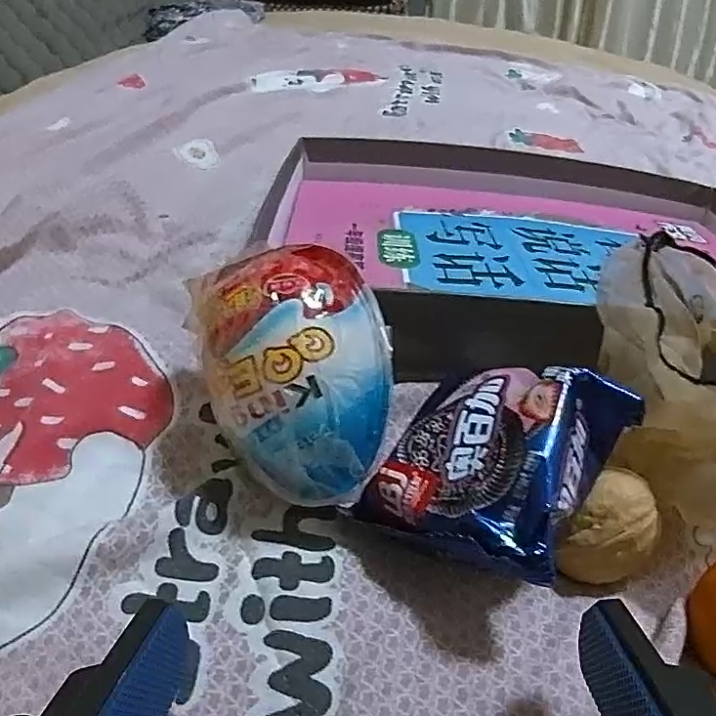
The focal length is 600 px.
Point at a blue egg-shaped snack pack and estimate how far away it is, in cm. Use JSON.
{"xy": [291, 373], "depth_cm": 14.2}
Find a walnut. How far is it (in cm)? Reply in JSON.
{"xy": [609, 525], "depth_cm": 15.4}
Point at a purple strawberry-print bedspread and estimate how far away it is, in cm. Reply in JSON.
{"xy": [8, 266], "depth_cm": 26.7}
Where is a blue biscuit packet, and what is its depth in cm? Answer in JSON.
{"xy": [496, 471], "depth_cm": 14.3}
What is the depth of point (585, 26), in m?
2.191
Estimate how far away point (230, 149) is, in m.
0.387
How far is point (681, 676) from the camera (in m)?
0.085
